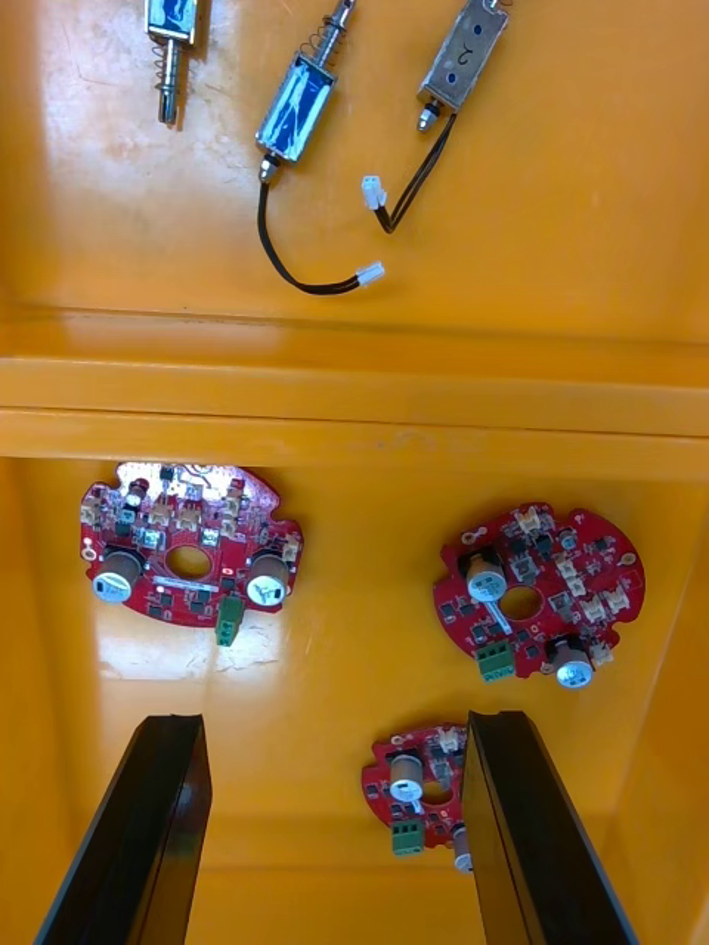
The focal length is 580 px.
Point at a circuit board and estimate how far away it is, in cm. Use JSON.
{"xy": [582, 576], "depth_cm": 25.2}
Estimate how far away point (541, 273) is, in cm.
22.0
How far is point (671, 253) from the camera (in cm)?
22.0
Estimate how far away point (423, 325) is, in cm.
22.5
